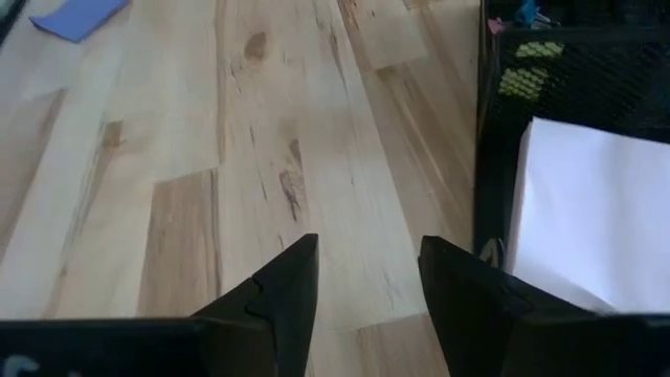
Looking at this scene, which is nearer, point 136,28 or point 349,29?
point 349,29

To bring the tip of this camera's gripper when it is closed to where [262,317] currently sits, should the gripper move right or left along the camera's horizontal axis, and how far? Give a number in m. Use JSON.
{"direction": "left", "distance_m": 0.024}

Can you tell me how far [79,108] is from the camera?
0.250 meters

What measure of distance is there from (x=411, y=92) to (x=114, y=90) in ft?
0.713

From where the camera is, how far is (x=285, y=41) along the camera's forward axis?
0.243 meters

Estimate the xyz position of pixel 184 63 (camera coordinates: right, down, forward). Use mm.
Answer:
(-116, -94, 253)

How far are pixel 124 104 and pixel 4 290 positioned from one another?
13.2cm

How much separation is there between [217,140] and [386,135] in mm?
101

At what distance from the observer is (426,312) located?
0.135 meters

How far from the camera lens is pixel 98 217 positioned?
19.3 centimetres

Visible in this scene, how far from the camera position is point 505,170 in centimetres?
15.7

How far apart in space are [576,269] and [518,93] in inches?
2.89

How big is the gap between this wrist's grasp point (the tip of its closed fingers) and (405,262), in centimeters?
4.3

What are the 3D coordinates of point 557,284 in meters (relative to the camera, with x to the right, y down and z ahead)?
(0.070, 0.031, 0.111)

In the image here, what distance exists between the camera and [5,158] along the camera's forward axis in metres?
0.236

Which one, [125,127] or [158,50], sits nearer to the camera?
[125,127]

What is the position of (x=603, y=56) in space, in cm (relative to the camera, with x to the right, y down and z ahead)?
(9.6, -4.9, 12.4)

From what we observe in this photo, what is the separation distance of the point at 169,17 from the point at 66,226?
0.196 metres

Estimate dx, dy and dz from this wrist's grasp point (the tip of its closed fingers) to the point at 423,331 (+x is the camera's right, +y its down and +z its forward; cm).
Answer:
(2.1, 3.6, 2.3)

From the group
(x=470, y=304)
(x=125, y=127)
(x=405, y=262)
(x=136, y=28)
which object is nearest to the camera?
(x=470, y=304)

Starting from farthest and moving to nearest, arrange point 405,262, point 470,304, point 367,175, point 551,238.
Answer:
point 367,175 > point 405,262 > point 551,238 > point 470,304

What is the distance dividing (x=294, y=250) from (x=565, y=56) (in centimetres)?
12.2

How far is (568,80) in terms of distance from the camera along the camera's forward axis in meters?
0.135

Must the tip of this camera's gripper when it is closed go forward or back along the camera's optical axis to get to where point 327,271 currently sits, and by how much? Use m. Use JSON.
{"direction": "forward", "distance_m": 0.042}

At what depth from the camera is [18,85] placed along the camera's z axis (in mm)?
283

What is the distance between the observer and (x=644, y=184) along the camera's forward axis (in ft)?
0.401
